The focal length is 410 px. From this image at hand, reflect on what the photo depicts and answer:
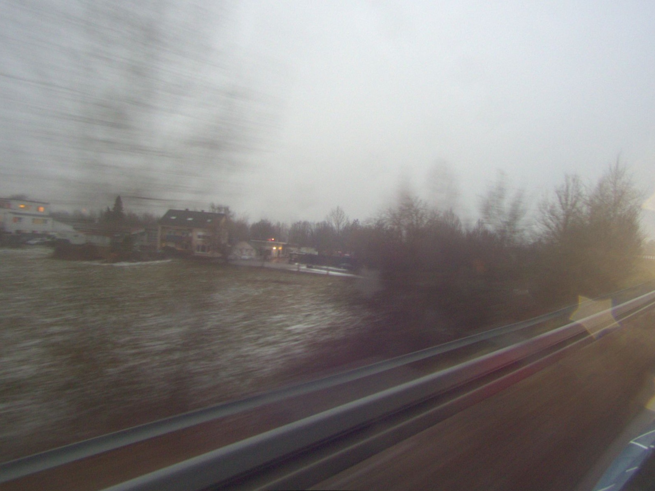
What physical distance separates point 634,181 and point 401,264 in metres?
27.4

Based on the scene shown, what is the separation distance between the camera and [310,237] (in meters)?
74.5

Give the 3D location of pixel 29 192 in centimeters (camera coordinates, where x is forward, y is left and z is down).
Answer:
(532, 398, -67)

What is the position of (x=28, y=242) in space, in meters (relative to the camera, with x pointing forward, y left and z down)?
(5.86, 4.39, -0.05)

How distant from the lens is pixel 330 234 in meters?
73.8

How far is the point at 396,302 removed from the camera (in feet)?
30.6

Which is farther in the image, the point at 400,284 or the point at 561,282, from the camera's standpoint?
the point at 561,282

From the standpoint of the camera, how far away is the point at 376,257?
36.6ft

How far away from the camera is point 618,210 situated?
27.4 metres

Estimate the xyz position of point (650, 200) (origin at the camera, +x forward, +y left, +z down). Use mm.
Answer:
(27478, -21435, -2883)

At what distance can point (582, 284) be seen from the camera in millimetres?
19837

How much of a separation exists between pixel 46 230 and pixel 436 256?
8616 mm

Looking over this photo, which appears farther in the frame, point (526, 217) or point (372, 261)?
point (526, 217)

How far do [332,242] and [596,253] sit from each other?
53.6m

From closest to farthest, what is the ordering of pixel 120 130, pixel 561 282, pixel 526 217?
pixel 120 130 → pixel 526 217 → pixel 561 282

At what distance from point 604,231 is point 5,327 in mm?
26069

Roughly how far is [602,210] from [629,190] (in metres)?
1.93

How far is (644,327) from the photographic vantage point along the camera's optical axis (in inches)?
308

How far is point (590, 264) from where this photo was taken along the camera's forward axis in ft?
67.5

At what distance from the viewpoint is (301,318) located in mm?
28746

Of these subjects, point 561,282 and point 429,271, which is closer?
point 429,271

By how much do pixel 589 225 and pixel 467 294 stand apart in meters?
16.0

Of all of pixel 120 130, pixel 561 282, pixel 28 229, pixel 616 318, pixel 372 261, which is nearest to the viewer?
pixel 120 130
